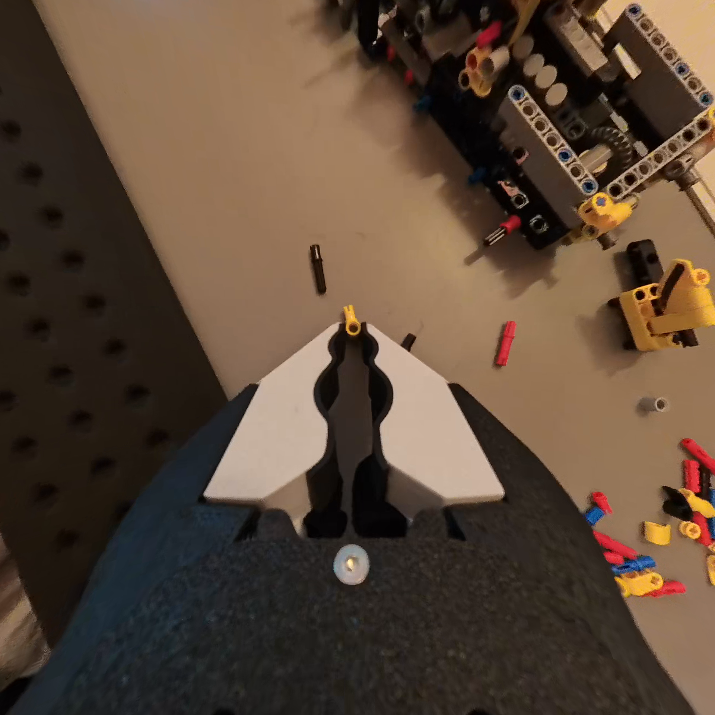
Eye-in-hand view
Prompt: Tell me the distance between the camera and point column 59, row 202. [inches]
Response: 5.2

Prompt: How far is point column 583, row 298 from where the picture was taken (inches)?
Response: 6.4

Prompt: Compute the depth of point column 209, row 121 in camera coordinates. [inches]
Response: 6.3

Prompt: How far into the scene is point column 490, row 345, counting from the camera (inches)?
Response: 6.2

Prompt: Camera-to-point column 35, row 159 range (inches)?
Response: 5.2

Prompt: point column 531, row 282 further than 3.6 inches from cam
Response: yes

Prompt: How far off is point column 583, row 307 from whoever took this picture (inches)?
Response: 6.4

